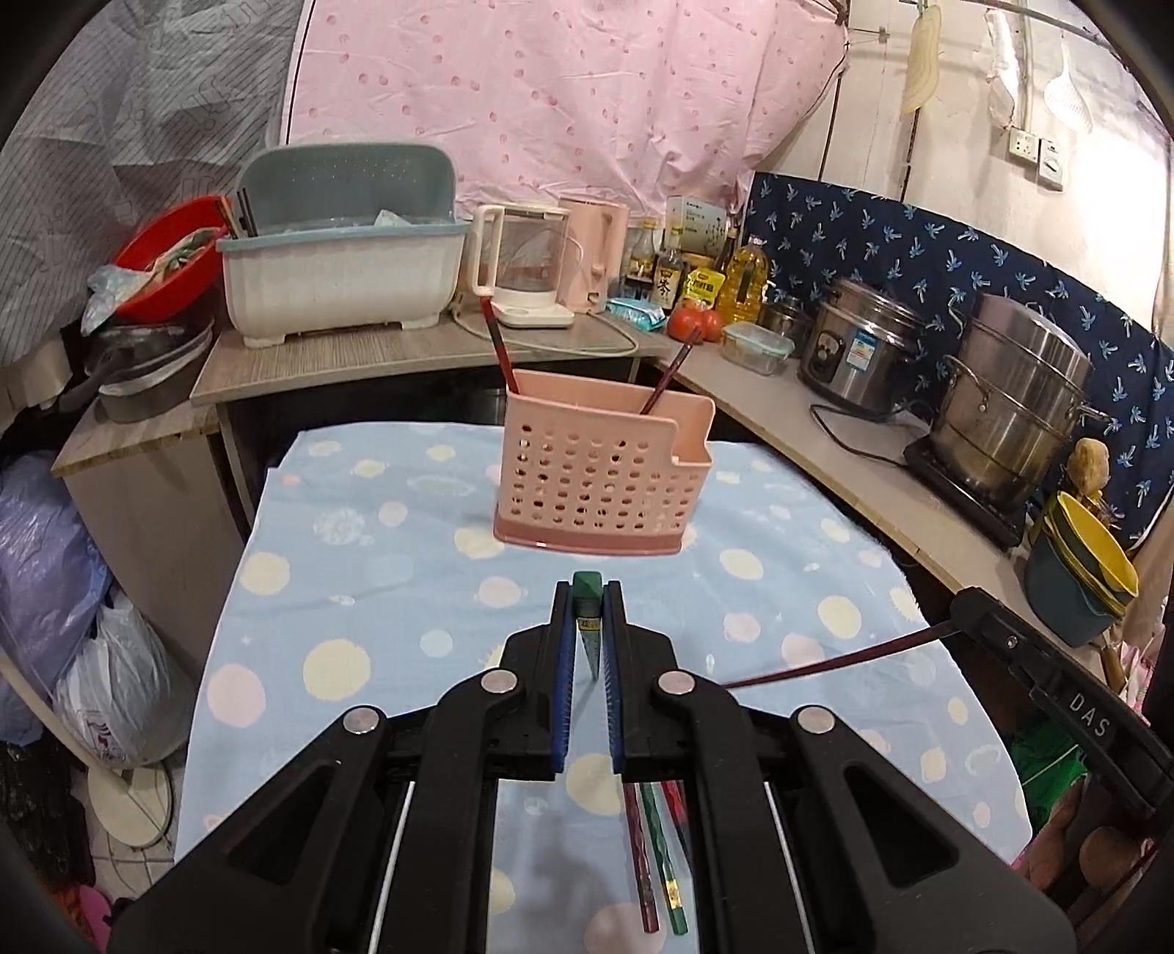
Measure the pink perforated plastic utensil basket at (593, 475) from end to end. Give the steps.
Physical size ~ 17.7 cm
Opposite edges: (503, 455), (704, 480)
Size in pixels = sqrt((704 - 503)**2 + (480 - 455)**2) = 203 px
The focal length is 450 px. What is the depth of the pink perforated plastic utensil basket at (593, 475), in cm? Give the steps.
Depth = focal length * physical size / size in pixels = 450 * 17.7 / 203 = 39.2 cm
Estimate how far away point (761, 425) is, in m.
0.674
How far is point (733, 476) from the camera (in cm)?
59.5
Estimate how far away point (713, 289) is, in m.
1.043
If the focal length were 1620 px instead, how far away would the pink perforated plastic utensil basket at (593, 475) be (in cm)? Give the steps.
Depth = focal length * physical size / size in pixels = 1620 * 17.7 / 203 = 141.3 cm
